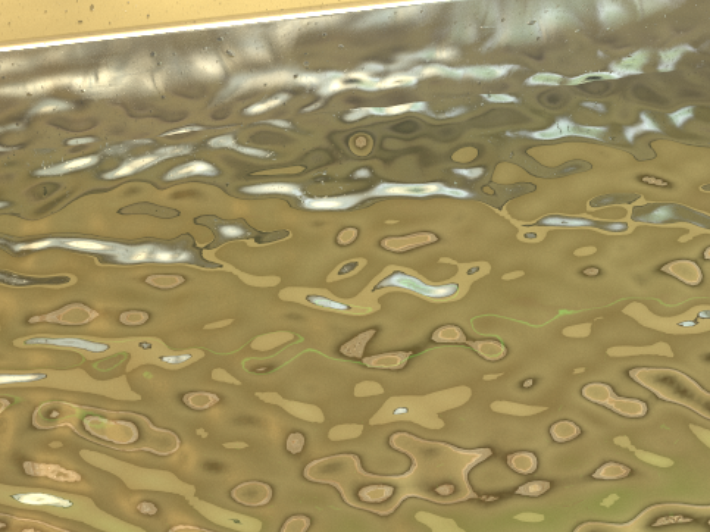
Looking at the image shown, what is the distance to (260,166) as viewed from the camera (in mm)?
1159

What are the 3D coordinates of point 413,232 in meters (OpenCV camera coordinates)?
(0.05, -0.03, 1.09)

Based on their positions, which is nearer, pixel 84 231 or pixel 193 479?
pixel 193 479

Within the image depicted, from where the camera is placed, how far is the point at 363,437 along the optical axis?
94 centimetres

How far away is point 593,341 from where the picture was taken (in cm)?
99

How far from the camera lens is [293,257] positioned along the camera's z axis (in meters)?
1.08

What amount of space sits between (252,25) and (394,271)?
255mm

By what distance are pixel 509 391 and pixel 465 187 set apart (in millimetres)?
225

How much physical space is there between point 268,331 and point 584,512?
0.94ft

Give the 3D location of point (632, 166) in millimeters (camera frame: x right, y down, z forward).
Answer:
(241, -86, 1124)

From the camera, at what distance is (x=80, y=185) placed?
115 centimetres

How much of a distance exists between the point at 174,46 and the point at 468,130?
10.7 inches

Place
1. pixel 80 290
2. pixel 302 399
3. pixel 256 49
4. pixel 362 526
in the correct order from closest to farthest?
pixel 362 526 < pixel 302 399 < pixel 80 290 < pixel 256 49

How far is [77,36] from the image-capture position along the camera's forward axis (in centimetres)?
112

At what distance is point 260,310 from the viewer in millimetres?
1038

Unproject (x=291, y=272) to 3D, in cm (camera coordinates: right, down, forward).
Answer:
(-5, 1, 107)

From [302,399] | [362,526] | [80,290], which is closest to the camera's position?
[362,526]

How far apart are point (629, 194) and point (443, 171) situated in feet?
0.53

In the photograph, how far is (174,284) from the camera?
3.49ft

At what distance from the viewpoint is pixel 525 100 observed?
120cm

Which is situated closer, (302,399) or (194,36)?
(302,399)

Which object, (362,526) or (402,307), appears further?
(402,307)

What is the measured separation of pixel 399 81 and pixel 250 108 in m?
0.14
